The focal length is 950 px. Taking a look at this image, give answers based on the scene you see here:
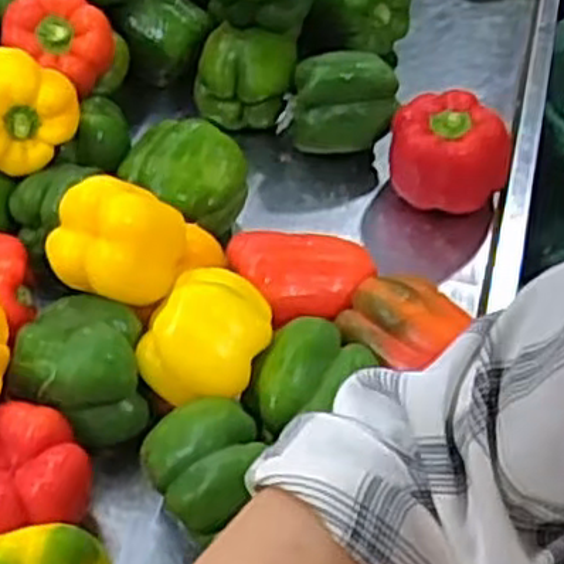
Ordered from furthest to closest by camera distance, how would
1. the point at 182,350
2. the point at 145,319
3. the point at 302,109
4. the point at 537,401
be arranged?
the point at 302,109, the point at 145,319, the point at 182,350, the point at 537,401

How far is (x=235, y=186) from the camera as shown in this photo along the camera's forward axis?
751 millimetres

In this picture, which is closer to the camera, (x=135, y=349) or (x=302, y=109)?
(x=135, y=349)

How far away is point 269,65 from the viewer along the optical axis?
0.83 m

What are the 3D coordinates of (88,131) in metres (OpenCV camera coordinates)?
(-0.158, -0.123, 0.760)

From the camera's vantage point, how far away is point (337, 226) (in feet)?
2.71

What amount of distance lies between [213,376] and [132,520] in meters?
0.11

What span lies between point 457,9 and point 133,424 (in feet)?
2.08

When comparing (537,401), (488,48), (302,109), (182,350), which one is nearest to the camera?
(537,401)

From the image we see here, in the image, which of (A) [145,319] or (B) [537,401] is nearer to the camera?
(B) [537,401]

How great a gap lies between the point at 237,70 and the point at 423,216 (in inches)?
8.06

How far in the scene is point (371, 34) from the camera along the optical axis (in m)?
0.93

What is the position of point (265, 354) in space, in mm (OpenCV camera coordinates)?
(-11, 47, 611)

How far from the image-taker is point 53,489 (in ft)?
1.81

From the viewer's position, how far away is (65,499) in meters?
0.56

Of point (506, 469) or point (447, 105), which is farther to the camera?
point (447, 105)

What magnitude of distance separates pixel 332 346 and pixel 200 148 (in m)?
0.22

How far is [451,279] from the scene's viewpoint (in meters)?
0.77

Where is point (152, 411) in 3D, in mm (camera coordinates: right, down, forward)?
(-90, 89, 649)

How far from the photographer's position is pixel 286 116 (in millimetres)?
878

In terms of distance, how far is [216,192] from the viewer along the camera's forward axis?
2.428 ft

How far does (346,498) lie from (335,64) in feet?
1.78

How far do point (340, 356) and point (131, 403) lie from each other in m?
0.14
